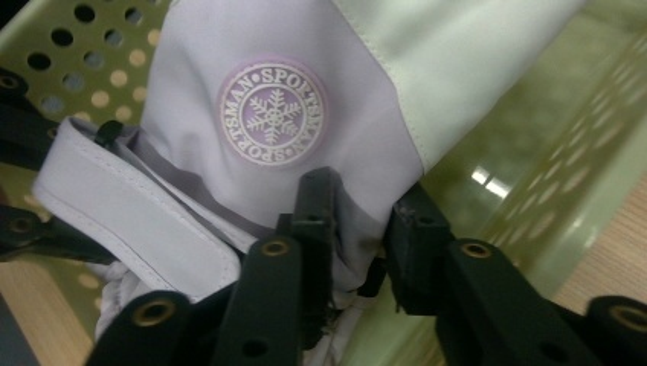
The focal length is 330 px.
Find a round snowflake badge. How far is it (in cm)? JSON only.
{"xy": [272, 113], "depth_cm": 8.8}
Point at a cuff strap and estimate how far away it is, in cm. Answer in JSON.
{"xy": [130, 212], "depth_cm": 8.7}
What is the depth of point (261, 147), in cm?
8.9
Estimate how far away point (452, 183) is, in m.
0.16
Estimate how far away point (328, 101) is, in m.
0.09
